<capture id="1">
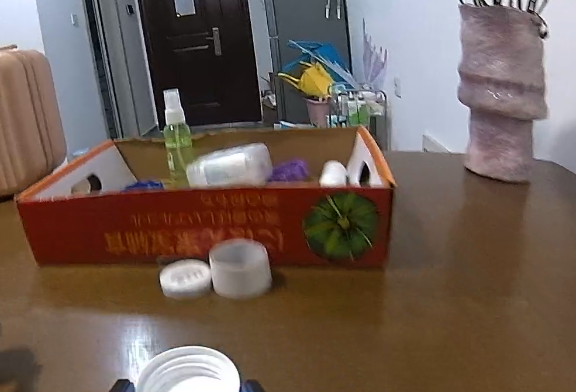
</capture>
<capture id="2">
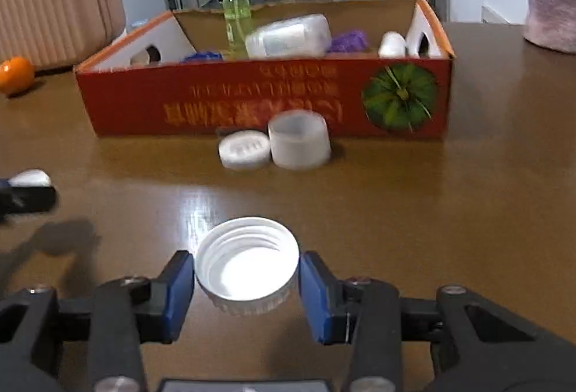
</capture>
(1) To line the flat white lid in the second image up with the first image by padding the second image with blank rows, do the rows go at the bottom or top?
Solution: Top
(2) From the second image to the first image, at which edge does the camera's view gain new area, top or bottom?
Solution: Top
